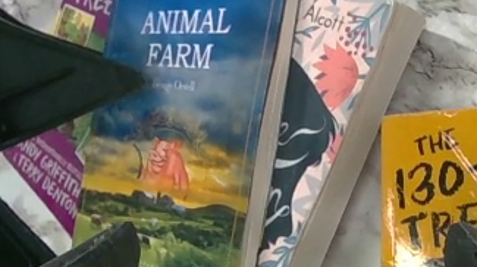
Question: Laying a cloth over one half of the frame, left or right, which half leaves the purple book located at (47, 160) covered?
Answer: left

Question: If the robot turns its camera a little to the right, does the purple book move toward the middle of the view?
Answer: no

